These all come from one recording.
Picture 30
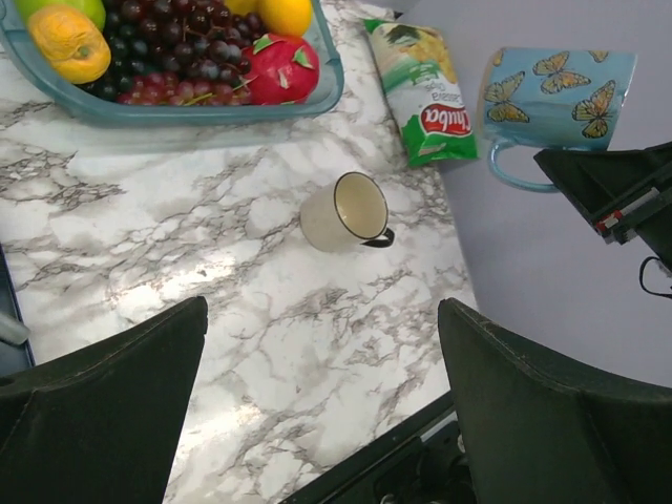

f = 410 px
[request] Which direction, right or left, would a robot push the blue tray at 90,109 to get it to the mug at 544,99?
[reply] right
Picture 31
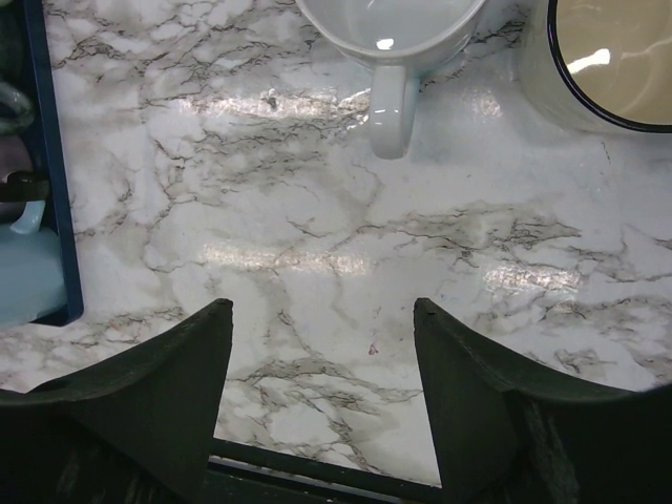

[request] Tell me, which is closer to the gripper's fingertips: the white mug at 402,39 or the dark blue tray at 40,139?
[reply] white mug
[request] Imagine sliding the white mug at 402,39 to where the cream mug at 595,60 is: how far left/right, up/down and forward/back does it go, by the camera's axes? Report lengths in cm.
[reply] 9.9 to the right, then 2.3 down, then 2.4 back
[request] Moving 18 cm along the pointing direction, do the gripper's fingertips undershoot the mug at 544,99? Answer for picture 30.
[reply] Yes
